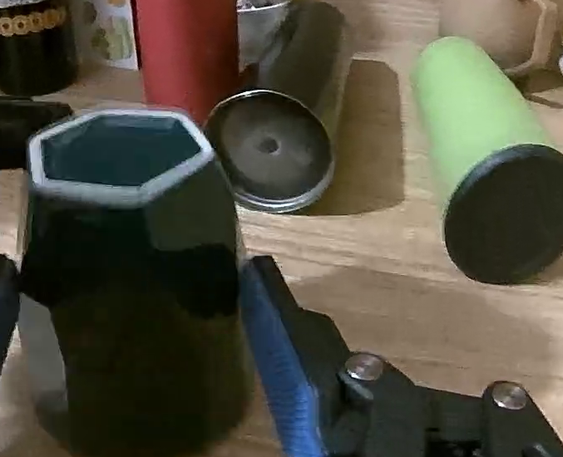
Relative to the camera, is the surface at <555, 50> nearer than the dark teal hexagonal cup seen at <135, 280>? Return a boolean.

False

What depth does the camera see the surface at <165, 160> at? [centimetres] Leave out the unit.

13.4

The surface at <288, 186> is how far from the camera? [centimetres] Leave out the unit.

25.0

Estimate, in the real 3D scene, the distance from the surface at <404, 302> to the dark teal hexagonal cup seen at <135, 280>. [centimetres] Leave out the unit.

13.1

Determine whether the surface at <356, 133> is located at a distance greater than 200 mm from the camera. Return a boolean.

True

